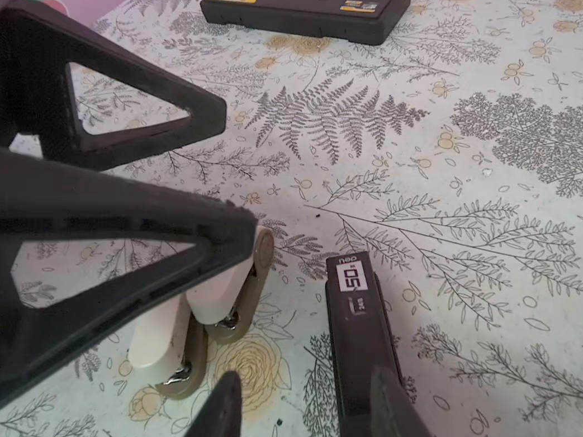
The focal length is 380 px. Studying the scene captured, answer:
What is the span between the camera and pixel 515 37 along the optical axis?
322mm

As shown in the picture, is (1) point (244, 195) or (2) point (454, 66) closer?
(1) point (244, 195)

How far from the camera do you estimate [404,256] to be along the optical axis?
0.762 feet

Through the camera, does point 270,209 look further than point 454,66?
No

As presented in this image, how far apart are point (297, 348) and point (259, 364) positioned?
0.075 ft

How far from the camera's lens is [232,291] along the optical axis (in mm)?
209

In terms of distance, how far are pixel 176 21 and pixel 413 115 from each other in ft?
1.208

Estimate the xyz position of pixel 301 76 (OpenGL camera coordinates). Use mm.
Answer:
(10, 134, -363)

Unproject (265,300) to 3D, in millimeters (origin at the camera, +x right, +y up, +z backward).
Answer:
(-15, -46, -239)

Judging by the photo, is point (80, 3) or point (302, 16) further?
point (80, 3)

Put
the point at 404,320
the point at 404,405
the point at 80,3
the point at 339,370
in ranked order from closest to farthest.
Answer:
the point at 404,405, the point at 339,370, the point at 404,320, the point at 80,3

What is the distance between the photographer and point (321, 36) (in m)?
0.391

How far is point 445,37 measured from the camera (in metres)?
0.345

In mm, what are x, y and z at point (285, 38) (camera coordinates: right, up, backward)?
(-7, 192, -410)

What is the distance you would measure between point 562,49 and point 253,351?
1.099 feet

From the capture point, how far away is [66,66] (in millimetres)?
137

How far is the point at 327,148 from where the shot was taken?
29.8 cm

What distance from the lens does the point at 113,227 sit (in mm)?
87

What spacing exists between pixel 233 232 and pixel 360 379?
0.089 metres

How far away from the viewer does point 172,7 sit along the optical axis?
1.726ft

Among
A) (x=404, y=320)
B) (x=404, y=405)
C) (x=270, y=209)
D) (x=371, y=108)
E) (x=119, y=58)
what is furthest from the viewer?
(x=371, y=108)

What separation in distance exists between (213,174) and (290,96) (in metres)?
0.103
